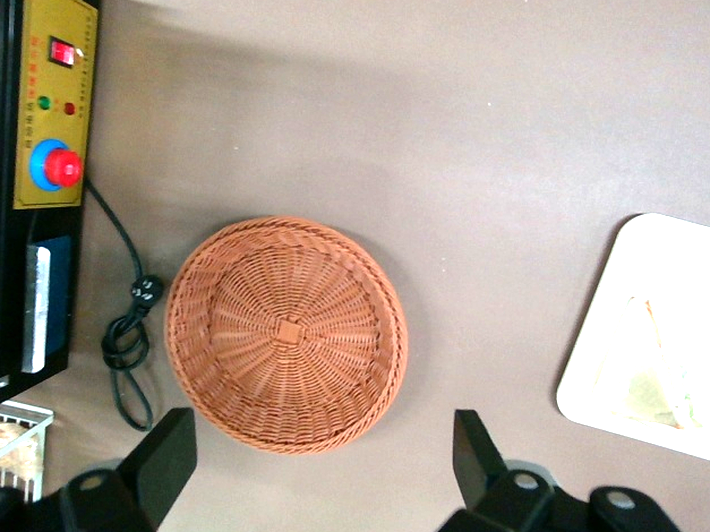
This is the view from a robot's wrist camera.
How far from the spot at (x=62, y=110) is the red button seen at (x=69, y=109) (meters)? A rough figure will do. 0.01 m.
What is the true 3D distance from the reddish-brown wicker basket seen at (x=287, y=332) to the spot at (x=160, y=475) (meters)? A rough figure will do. 0.43 m.
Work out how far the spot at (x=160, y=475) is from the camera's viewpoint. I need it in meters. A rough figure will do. 0.12 m.
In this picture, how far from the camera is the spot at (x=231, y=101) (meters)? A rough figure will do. 0.53 m.
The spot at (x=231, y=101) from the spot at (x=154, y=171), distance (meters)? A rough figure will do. 0.13 m.
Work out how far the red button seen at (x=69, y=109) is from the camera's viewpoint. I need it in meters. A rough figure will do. 0.50 m.
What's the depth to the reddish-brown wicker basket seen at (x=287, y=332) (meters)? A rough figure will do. 0.55 m.
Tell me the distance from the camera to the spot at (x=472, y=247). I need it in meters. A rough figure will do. 0.52 m.
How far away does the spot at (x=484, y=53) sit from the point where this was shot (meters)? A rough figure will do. 0.49 m.
